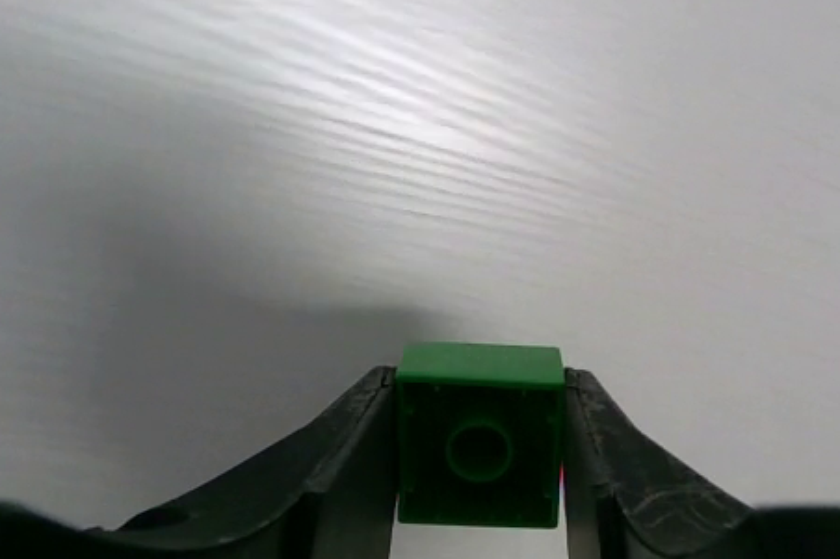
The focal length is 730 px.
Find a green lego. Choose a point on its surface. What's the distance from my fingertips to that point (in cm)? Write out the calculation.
Where the fingertips would meet: pixel (482, 386), depth ≈ 14.9 cm
Green lego: pixel (478, 403), depth ≈ 13.3 cm
Forward = object depth - fingertip depth = 13.3 - 14.9 = -1.6 cm
Right of the fingertips ≈ 0.0 cm
Down from the fingertips ≈ 0.1 cm
Distance = √(forward² + right² + down²) = √((-1.6)² + 0.0² + 0.1²) = 1.6 cm
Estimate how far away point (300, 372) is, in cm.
18.8
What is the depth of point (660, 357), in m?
0.23
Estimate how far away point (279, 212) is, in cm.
17.7
